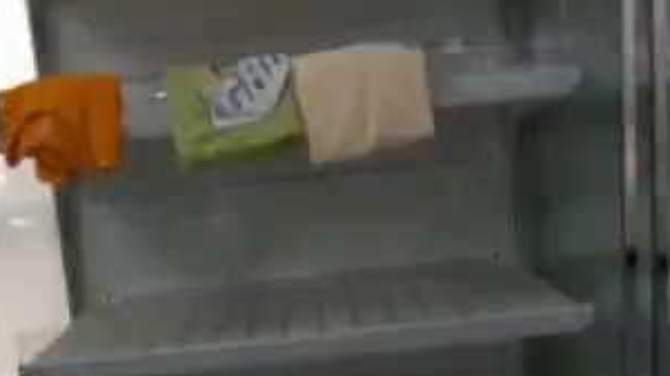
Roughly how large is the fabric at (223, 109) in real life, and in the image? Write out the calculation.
True size ≈ 17.9 cm
Endpoints: (172, 119), (292, 96)
Size in the image = sqrt((292 - 172)^2 + (119 - 96)^2) = 122 px
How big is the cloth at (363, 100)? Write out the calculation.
True size ≈ 19.0 cm
Endpoints: (301, 112), (428, 89)
Size in the image = sqrt((428 - 301)^2 + (112 - 89)^2) = 129 px
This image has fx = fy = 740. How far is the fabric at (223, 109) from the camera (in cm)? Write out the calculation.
Distance = focal length * true size / size in the image = 740 * 17.9 / 122 = 108.6 cm
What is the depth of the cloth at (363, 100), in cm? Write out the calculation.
Distance = focal length * true size / size in the image = 740 * 19.0 / 129 = 109.0 cm
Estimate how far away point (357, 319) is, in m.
1.208
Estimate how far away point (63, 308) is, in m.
1.739
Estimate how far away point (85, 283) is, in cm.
152.3
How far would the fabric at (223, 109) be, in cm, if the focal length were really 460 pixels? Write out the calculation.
Distance = focal length * true size / size in the image = 460 * 17.9 / 122 = 67.5 cm
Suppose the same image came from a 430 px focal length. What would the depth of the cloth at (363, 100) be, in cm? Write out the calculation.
Distance = focal length * true size / size in the image = 430 * 19.0 / 129 = 63.3 cm
